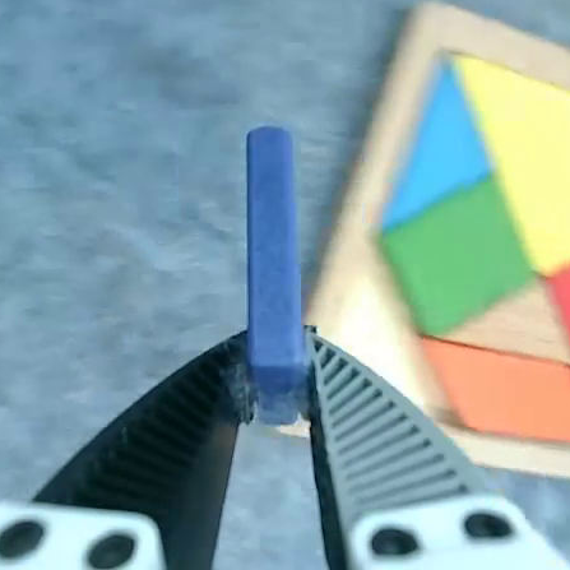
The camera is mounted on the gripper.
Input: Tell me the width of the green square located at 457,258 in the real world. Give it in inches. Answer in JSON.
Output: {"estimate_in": 1.4}
